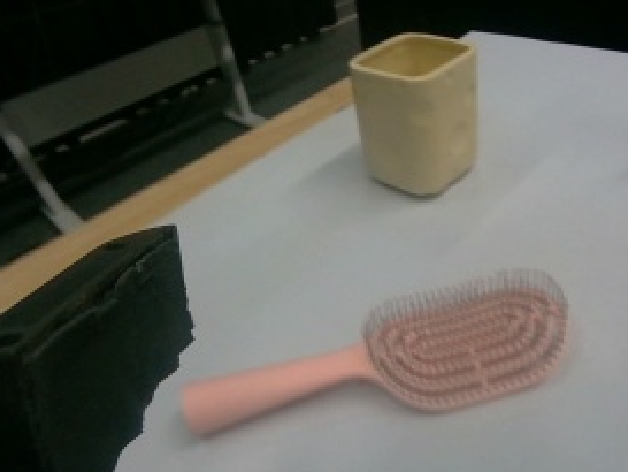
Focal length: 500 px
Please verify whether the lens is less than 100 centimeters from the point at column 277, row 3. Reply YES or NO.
NO.

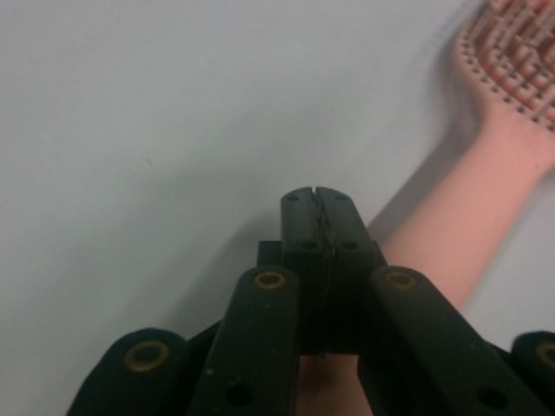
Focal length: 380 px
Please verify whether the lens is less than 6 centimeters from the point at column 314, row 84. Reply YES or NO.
NO.

